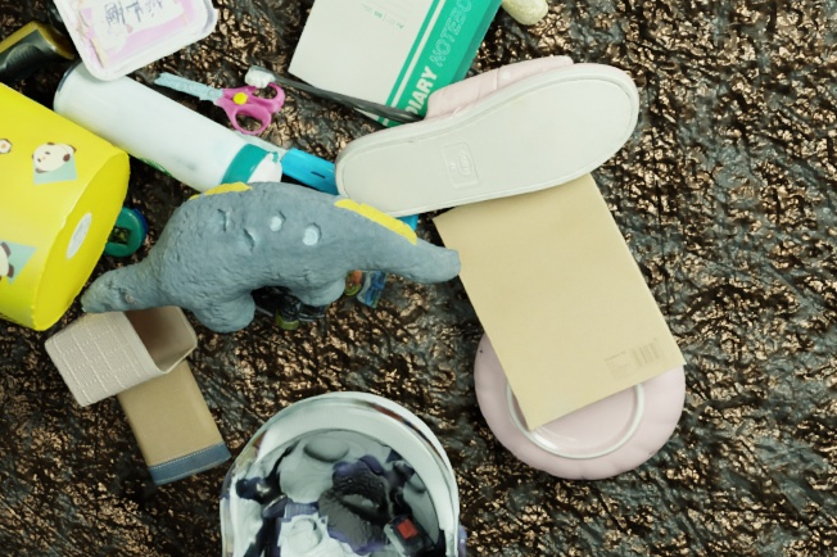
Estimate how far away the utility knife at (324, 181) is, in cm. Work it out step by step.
Opposite edges: (236, 156), (419, 218)
Real size across the view ≈ 18.2 cm
Size in the image = √((419 - 236)² + (218 - 156)²) = 193 px
Focal length ≈ 1180 px
Depth = focal length × real size / size in the image = 1180 × 18.2 / 193 = 111.3 cm
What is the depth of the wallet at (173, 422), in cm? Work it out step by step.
Opposite edges: (150, 381), (195, 473)
Real size across the view ≈ 10.6 cm
Size in the image = √((195 - 150)² + (473 - 381)²) = 102 px
Depth = focal length × real size / size in the image = 1180 × 10.6 / 102 = 122.6 cm
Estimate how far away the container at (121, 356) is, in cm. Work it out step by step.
Opposite edges: (58, 371), (186, 318)
Real size across the view ≈ 13.8 cm
Size in the image = √((186 - 58)² + (371 - 318)²) = 139 px
Depth = focal length × real size / size in the image = 1180 × 13.8 / 139 = 117.2 cm
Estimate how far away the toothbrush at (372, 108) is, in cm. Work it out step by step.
Opposite edges: (245, 74), (421, 116)
Real size across the view ≈ 16.5 cm
Size in the image = √((421 - 245)² + (116 - 74)²) = 181 px
Depth = focal length × real size / size in the image = 1180 × 16.5 / 181 = 107.6 cm
